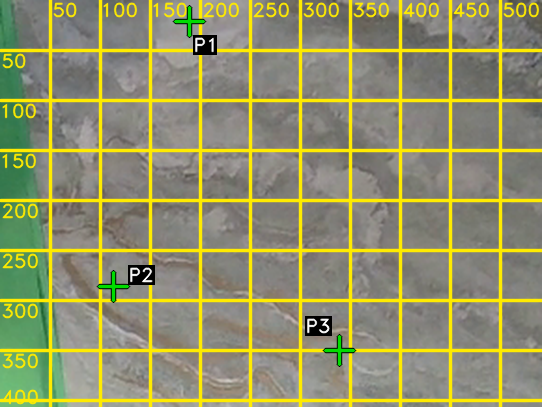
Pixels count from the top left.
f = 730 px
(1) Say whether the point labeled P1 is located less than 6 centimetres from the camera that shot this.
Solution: no
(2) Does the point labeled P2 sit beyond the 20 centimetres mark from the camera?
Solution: no
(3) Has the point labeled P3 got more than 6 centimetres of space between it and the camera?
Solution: yes
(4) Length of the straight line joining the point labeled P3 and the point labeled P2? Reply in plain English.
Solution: About 5.3 centimetres.
